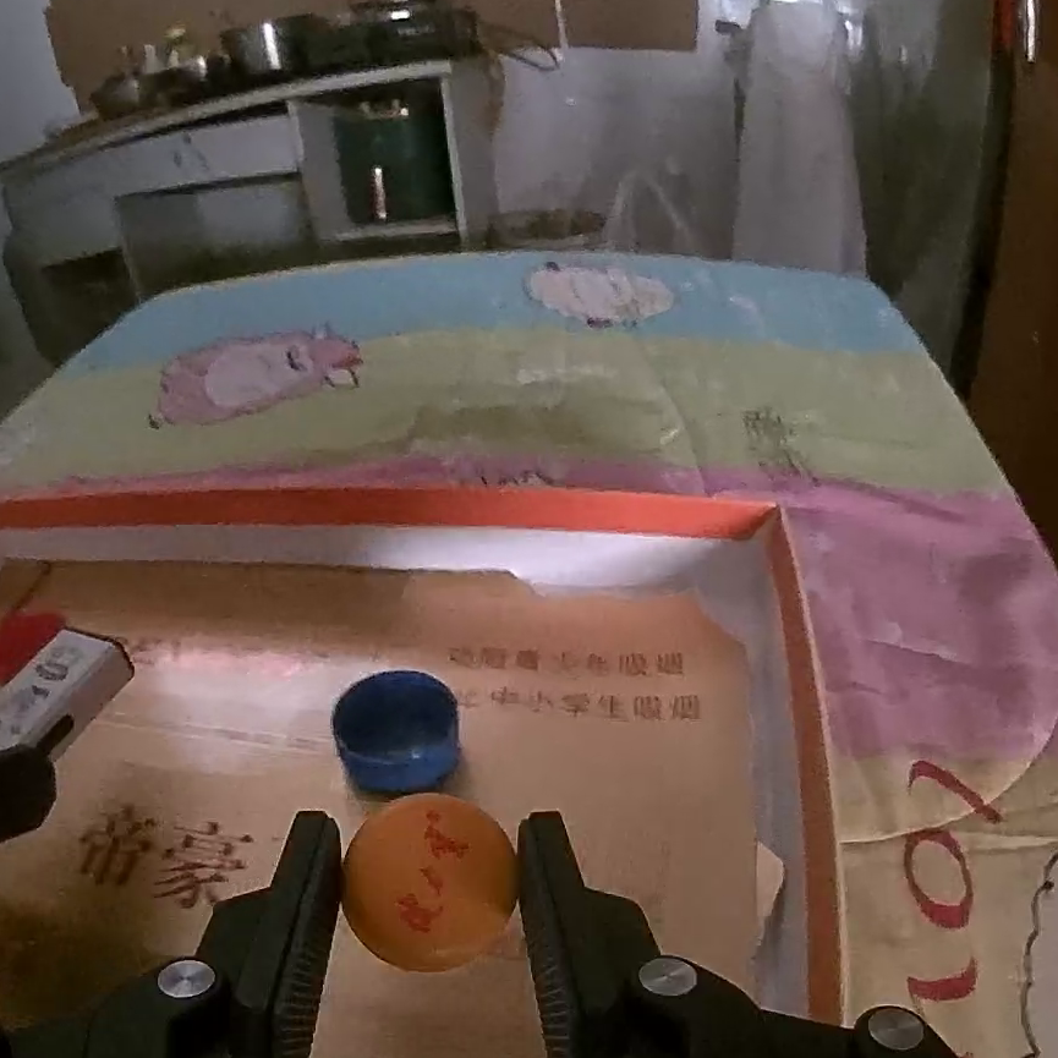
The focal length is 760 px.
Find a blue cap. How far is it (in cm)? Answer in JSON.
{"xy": [396, 725], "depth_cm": 18.1}
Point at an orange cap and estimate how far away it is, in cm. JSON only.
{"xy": [431, 869], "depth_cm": 11.5}
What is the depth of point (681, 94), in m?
1.403
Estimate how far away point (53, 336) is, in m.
1.854
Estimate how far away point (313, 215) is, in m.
1.441
